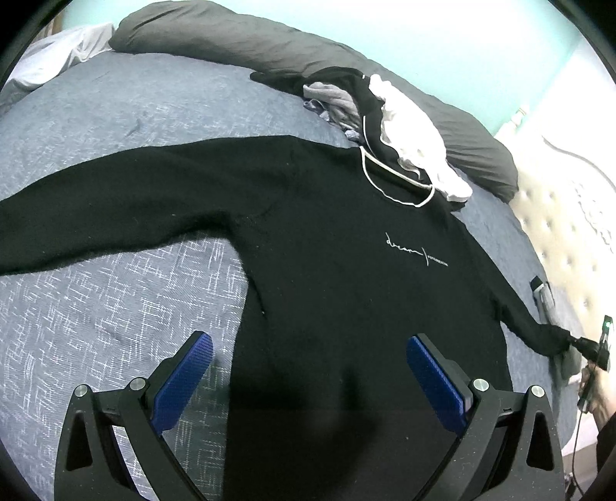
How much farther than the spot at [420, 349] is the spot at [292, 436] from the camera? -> About 3.5cm.
